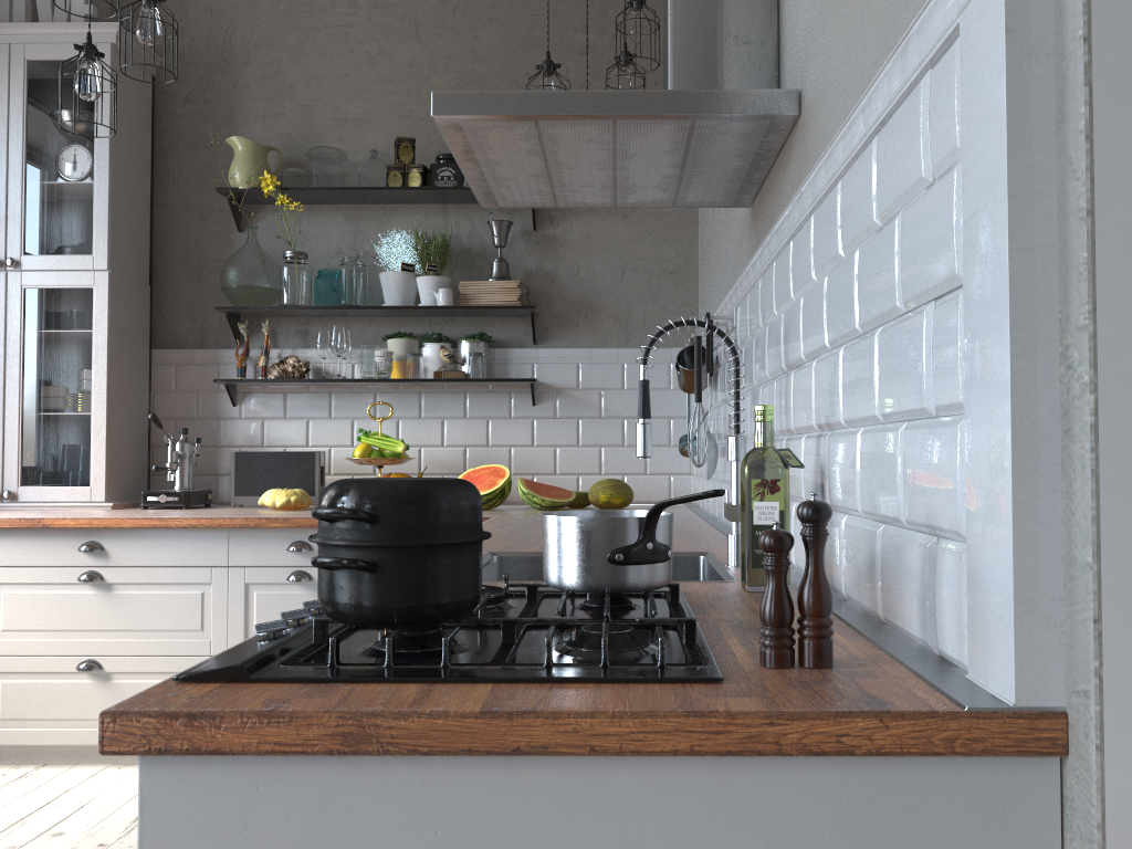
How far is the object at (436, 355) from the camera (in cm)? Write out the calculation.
Edge pixels: (431, 332), (431, 379)
True size ≈ 19.8 cm
Apparent size = 379 - 332 = 47 px
Focal length ≈ 980 px
Distance = focal length · true size / apparent size = 980 · 19.8 / 47 = 412.9 cm
